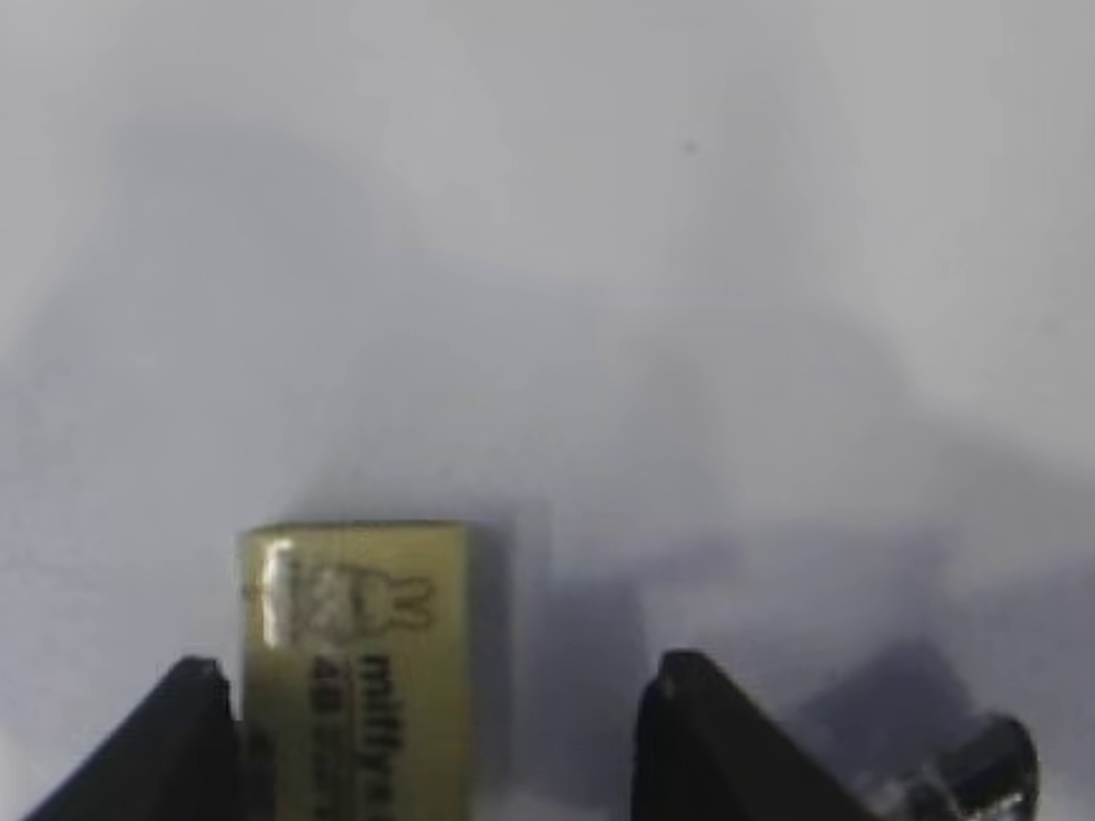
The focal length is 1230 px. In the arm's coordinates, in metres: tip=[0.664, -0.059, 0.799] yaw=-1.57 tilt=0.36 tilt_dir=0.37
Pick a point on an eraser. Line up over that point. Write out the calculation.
Eraser: pixel (360, 694)
Where the gripper would land: (426, 690)
Error right in the image: about -0.005 m
Error up in the image: about 0.002 m
Image right, in the arm's axes = (cos(yaw), sin(yaw)) = (cos(-1.57), sin(-1.57)) = (0.001, -1.000)
Image up, in the arm's axes = (-sin(yaw), cos(yaw)) = (1.000, 0.001)
Move = error right * image right + error up * image up = -0.005 * (0.001, -1.000) + 0.002 * (1.000, 0.001) = (0.002, 0.005) m
New position = tip + move = (0.664, -0.059) + (0.002, 0.005) = (0.666, -0.054) m
Distance to move = sqrt(0.002^2 + 0.005^2) = 0.005 m
Lined up already (within 0.02 m)? 0.005 < 0.02, so yes
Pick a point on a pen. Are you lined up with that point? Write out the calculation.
Pen: pixel (950, 779)
Where the gripper would land: (426, 690)
Error right in the image: about 0.049 m
Error up in the image: about -0.006 m
Image right, in the arm's axes = (cos(yaw), sin(yaw)) = (cos(-1.57), sin(-1.57)) = (0.001, -1.000)
Image up, in the arm's axes = (-sin(yaw), cos(yaw)) = (1.000, 0.001)
Move = error right * image right + error up * image up = 0.049 * (0.001, -1.000) + (-0.006) * (1.000, 0.001) = (-0.006, -0.049) m
New position = tip + move = (0.664, -0.059) + (-0.006, -0.049) = (0.658, -0.108) m
Distance to move = sqrt((-0.006)^2 + (-0.049)^2) = 0.049 m
Lined up (within 0.02 m)? 0.049 >= 0.02, so no
